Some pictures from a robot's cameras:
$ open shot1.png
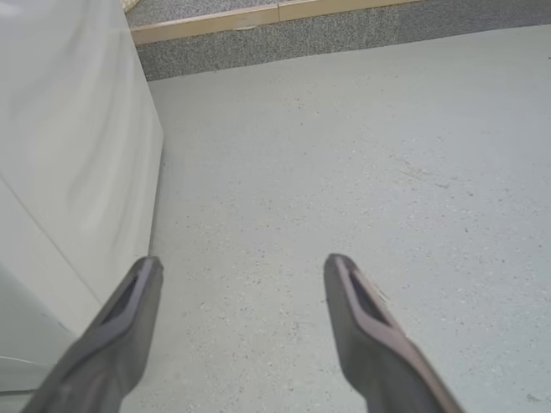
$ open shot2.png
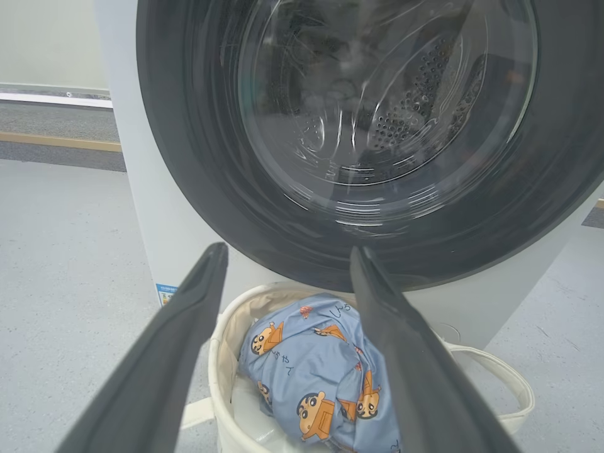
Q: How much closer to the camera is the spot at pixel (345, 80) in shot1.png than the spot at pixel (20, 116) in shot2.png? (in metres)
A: 0.228 m.
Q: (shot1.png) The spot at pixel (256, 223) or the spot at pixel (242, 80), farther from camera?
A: The spot at pixel (242, 80).
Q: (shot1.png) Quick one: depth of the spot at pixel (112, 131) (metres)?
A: 0.433 m.
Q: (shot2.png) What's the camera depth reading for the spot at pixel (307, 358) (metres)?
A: 0.345 m.
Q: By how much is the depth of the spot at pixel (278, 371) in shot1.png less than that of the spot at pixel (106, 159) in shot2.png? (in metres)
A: 0.496 m.
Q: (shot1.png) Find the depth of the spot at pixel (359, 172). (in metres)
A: 0.591 m.
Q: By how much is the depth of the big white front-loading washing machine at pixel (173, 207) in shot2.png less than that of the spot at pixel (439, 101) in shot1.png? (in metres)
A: 0.288 m.
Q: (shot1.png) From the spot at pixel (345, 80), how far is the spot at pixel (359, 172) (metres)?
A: 0.218 m.
